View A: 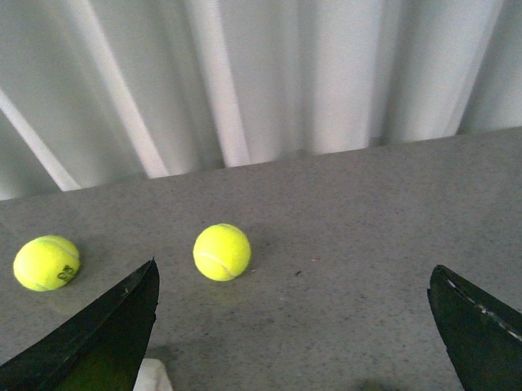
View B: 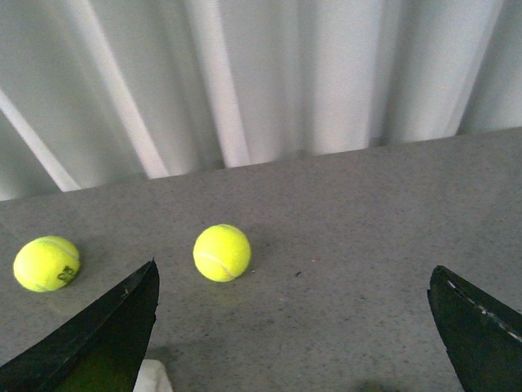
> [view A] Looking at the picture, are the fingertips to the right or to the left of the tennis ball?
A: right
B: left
A
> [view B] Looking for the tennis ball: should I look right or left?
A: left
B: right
A
